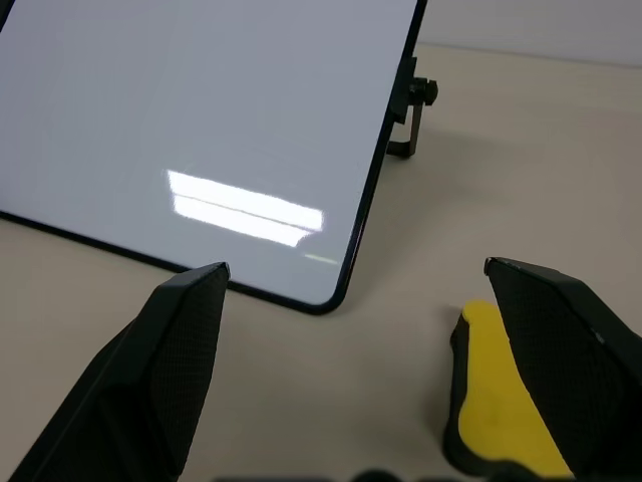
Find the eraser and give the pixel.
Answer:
[497,416]

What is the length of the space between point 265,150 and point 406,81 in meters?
0.080

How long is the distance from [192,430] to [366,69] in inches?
7.23

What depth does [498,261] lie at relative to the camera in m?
0.101

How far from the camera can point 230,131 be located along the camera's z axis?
211 mm

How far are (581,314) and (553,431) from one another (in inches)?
0.99

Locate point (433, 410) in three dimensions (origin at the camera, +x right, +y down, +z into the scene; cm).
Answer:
(5.2, 7.4, 17.2)

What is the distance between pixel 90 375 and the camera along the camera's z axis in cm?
6.1

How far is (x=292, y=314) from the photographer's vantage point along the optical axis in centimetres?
19.6

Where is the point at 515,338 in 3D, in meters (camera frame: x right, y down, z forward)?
(0.045, 0.022, 0.089)

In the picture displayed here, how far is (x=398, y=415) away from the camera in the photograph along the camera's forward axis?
17.0cm

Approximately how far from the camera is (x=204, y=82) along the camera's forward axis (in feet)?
0.710

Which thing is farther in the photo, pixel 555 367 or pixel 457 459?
pixel 457 459

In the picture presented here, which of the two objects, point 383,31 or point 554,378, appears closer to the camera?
point 554,378

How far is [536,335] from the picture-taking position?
0.262ft

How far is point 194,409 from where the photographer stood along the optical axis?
0.077 meters

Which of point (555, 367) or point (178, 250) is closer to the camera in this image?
point (555, 367)

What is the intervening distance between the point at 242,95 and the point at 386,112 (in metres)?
0.078
